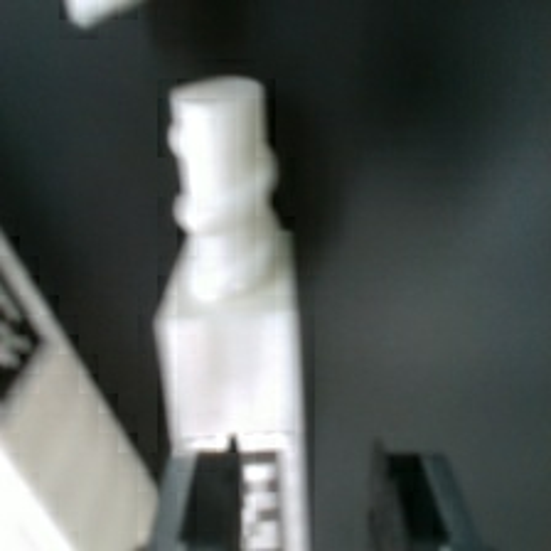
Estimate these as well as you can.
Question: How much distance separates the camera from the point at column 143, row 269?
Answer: The depth of the point at column 143, row 269 is 12 centimeters.

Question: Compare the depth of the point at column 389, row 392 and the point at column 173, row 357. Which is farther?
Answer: From the camera's viewpoint, the farther of the point at column 389, row 392 and the point at column 173, row 357 is the point at column 389, row 392.

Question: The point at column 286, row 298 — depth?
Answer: Looking through the camera, the point at column 286, row 298 is about 9 centimeters away.

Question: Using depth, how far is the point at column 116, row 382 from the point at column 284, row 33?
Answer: A string stretched from the point at column 116, row 382 to the point at column 284, row 33 would measure 8 centimeters.

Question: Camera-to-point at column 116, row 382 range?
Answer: In camera coordinates, the point at column 116, row 382 has a depth of 12 centimeters.

